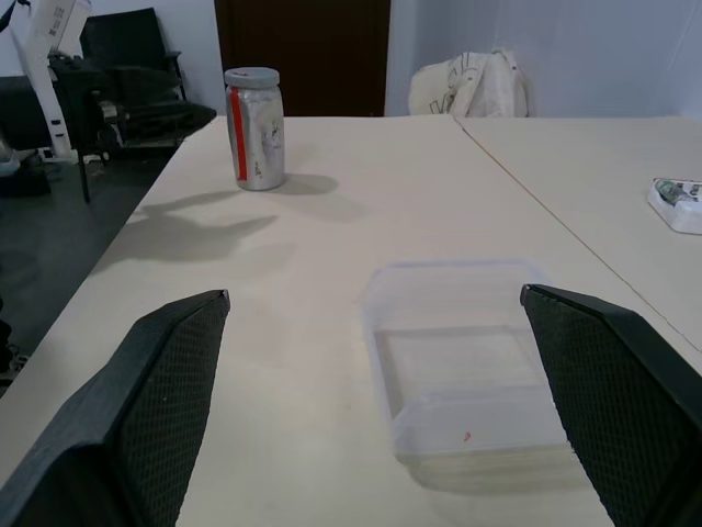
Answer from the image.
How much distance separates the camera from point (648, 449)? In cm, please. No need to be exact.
6
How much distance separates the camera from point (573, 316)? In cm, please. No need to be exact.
8
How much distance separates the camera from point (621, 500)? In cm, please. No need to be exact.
7
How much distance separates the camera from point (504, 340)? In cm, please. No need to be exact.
27
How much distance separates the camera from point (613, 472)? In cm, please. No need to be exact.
7
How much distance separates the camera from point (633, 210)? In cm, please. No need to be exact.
43
